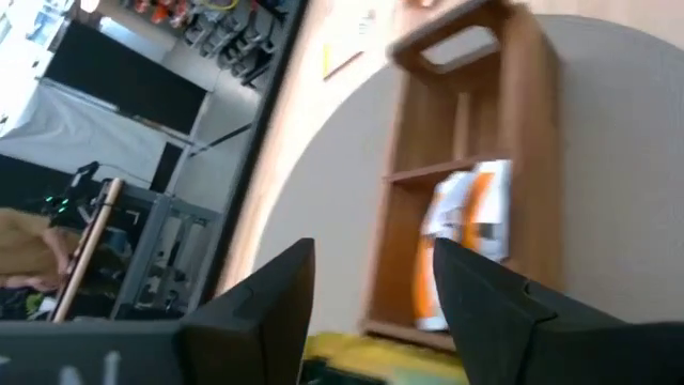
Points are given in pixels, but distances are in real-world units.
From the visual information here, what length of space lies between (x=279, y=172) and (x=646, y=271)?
34.9 cm

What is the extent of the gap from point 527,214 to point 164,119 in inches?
192.92

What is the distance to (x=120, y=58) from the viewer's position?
4104mm

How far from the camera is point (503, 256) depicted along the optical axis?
0.412ft

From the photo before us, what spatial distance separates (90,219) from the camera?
240.4 cm

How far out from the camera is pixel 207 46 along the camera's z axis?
3052 mm

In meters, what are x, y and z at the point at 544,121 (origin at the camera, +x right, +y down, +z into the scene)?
(0.094, -0.035, 0.162)

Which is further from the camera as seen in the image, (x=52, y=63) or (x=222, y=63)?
(x=52, y=63)

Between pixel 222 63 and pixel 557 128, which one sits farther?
pixel 222 63

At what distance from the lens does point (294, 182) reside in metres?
0.378

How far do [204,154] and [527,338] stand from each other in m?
4.380

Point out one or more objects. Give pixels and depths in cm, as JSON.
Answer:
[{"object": "yellow-green sachet", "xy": [368, 358], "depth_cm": 14.5}]

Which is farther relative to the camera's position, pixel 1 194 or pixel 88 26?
pixel 88 26

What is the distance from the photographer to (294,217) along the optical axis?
1.153ft

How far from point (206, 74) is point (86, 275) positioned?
3.154 meters

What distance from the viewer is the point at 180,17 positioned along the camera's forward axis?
2791 mm

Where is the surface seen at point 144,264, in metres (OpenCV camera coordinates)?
(-1.386, 0.479, 2.379)

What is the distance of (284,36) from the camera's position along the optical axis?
544 mm
